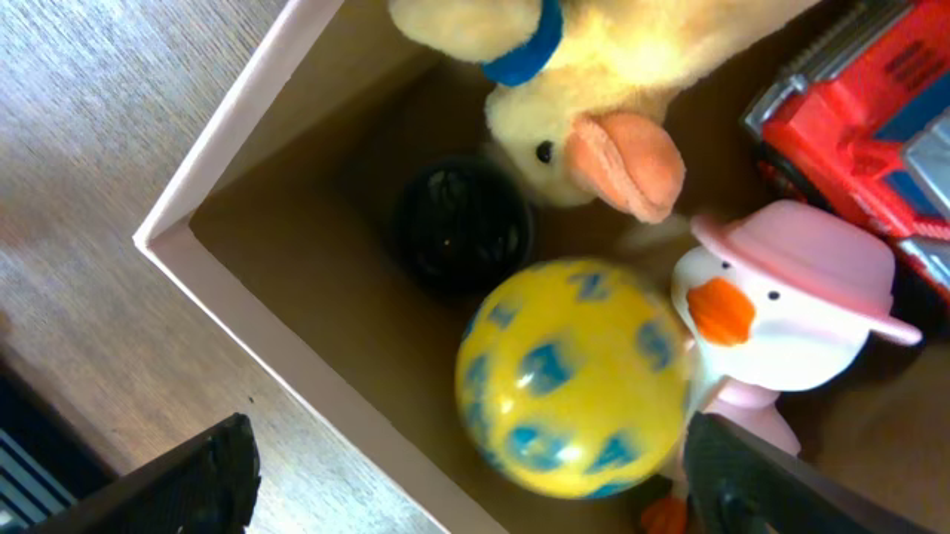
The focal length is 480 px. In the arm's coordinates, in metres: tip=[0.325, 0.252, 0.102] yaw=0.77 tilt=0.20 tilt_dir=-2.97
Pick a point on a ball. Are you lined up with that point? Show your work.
Ball: at (572, 370)
Going straight down, the gripper lands at: (492, 359)
Error right in the picture ~ 0.021 m
Error up in the picture ~ 0.000 m
Picture right, in the arm's axes = (cos(yaw), sin(yaw)) = (cos(0.77), sin(0.77)) = (0.718, 0.696)
Picture up, in the arm's axes = (-sin(yaw), cos(yaw)) = (-0.696, 0.718)
Move = error right * picture right + error up * picture up = 0.021 * (0.718, 0.696) + 0.000 * (-0.696, 0.718) = (0.015, 0.015) m
Goal = tip + move = (0.325, 0.252) + (0.015, 0.015) = (0.340, 0.267) m
Length of the move = sqrt(0.015**2 + 0.015**2) = 0.021 m
Lined up (within 0.02 m)? 0.021 >= 0.02, so no
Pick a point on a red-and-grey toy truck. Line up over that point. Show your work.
Red-and-grey toy truck: at (849, 119)
Going straight down, the gripper lands at: (492, 359)
Error right in the picture ~ 0.086 m
Error up in the picture ~ 0.060 m
Picture right, in the arm's axes = (cos(yaw), sin(yaw)) = (cos(0.77), sin(0.77)) = (0.718, 0.696)
Picture up, in the arm's axes = (-sin(yaw), cos(yaw)) = (-0.696, 0.718)
Move = error right * picture right + error up * picture up = 0.086 * (0.718, 0.696) + 0.060 * (-0.696, 0.718) = (0.020, 0.103) m
Goal = tip + move = (0.325, 0.252) + (0.020, 0.103) = (0.345, 0.355) m
Length of the move = sqrt(0.020**2 + 0.103**2) = 0.105 m
Lined up already (within 0.02 m)? 0.105 >= 0.02, so no
